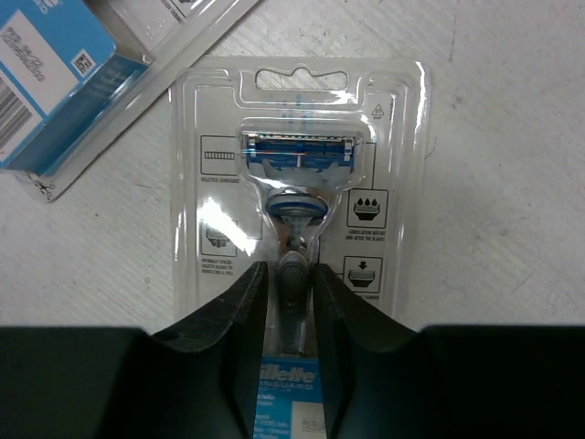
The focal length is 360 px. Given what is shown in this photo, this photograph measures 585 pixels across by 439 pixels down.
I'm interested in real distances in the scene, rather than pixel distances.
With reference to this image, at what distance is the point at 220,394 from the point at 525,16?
15.9 centimetres

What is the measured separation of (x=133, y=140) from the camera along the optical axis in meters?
0.151

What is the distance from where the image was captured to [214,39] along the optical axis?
140mm

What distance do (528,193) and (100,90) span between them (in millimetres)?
171

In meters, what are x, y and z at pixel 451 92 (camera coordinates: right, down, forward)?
(0.062, -0.048, 0.137)

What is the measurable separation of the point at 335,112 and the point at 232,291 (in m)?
0.081

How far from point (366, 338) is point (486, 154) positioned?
0.350 feet

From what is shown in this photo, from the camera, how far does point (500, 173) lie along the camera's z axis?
0.465 ft

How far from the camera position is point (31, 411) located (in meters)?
0.029

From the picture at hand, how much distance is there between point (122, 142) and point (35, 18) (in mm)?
49

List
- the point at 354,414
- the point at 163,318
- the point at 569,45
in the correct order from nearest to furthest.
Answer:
the point at 354,414 → the point at 569,45 → the point at 163,318

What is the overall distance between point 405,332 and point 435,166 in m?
0.088

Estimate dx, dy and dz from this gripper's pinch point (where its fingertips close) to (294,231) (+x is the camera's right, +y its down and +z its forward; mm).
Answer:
(4, -14, -11)

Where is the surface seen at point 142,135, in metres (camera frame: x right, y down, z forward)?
(-0.062, -0.035, 0.150)

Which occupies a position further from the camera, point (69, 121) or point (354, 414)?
point (69, 121)

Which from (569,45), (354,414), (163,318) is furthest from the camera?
(163,318)

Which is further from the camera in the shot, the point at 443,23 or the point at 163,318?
the point at 163,318

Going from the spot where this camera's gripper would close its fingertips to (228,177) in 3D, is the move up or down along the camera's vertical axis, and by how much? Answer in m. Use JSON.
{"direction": "up", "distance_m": 0.036}

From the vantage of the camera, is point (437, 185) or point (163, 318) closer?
point (437, 185)

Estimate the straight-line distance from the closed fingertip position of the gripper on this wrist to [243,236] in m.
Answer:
0.021

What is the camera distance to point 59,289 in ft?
0.547

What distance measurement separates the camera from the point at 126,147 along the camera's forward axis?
0.152 meters

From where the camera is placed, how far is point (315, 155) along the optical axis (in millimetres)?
129

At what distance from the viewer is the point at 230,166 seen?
14.9 cm

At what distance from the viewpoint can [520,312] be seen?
0.152m

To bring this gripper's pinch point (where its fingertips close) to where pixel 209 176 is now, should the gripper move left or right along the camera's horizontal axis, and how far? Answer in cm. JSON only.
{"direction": "left", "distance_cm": 3.1}

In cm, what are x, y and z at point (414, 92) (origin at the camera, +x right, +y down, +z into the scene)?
(4.8, -4.9, 13.9)
